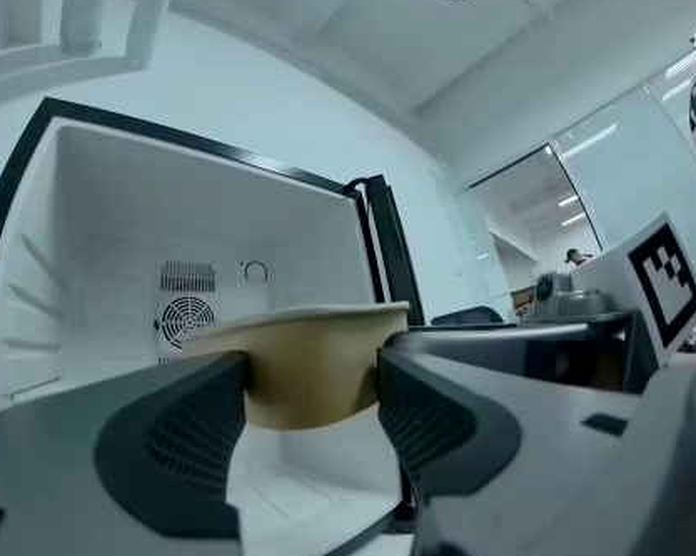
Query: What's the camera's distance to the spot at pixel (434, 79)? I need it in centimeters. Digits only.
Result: 218.6
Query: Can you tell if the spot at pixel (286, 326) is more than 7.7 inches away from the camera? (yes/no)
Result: No
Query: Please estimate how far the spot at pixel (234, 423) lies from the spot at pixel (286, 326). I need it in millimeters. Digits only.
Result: 45
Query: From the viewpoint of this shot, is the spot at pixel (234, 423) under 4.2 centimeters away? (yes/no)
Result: No
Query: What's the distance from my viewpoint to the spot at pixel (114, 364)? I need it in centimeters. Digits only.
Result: 25.4
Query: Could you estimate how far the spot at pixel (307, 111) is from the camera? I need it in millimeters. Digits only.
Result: 1006
